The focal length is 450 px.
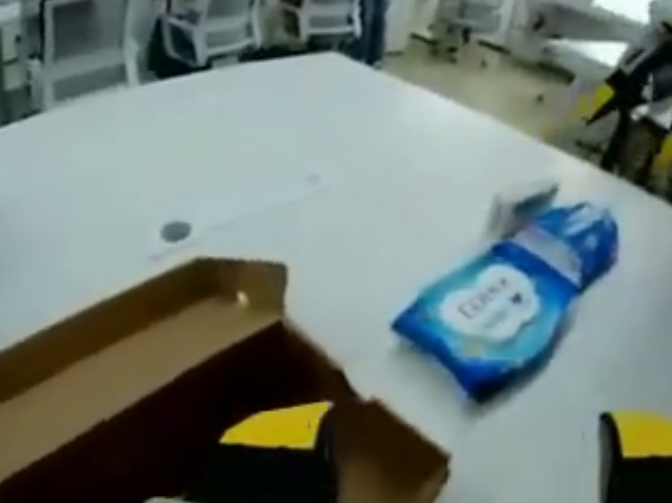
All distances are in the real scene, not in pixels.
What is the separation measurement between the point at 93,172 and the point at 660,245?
89.7 centimetres

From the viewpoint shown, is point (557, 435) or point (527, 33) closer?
point (557, 435)

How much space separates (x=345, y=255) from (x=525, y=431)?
0.278 metres

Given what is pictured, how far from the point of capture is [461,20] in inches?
159.73

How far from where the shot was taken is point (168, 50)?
247.4 centimetres

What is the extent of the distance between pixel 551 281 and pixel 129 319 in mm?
426

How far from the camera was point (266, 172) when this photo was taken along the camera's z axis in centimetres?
66.8

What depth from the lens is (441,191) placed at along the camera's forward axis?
2.136 ft

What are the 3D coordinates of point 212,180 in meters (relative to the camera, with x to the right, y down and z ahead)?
(-0.183, -0.096, 0.642)

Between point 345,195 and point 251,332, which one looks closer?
point 251,332

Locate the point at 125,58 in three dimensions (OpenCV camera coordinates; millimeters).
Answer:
(-1065, -842, 1860)

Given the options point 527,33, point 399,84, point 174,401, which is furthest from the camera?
point 527,33

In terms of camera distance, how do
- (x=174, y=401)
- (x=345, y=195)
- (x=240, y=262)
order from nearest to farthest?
(x=174, y=401), (x=240, y=262), (x=345, y=195)

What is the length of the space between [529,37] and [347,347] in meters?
4.633

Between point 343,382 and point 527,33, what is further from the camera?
point 527,33

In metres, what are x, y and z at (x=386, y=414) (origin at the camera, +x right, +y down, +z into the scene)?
(0.027, 0.102, 0.271)

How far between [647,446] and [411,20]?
15.245 ft

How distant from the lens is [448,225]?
0.583 meters

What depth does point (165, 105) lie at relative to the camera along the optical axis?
0.855 meters

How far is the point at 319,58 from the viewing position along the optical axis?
3.864 feet

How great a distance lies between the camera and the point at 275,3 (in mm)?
2851

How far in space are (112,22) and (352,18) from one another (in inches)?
69.69

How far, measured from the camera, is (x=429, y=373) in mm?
398
